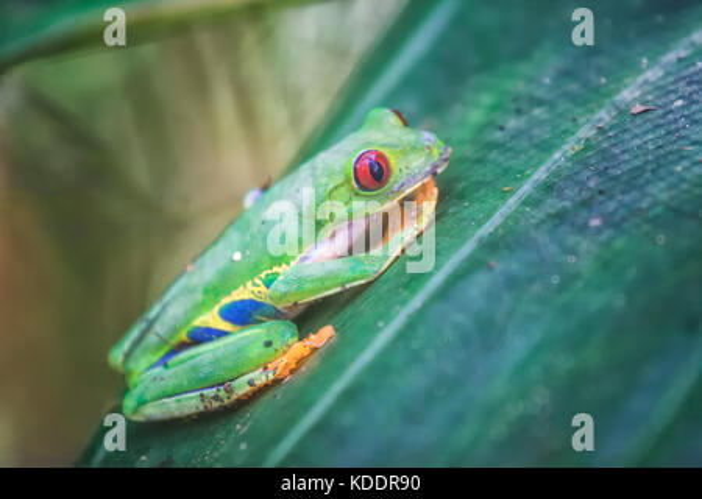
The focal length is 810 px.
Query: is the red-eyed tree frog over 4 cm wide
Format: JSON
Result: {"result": false}
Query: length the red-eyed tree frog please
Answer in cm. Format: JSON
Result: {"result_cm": 5.0}
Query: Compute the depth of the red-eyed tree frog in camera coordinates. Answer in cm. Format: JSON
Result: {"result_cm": 9.6}
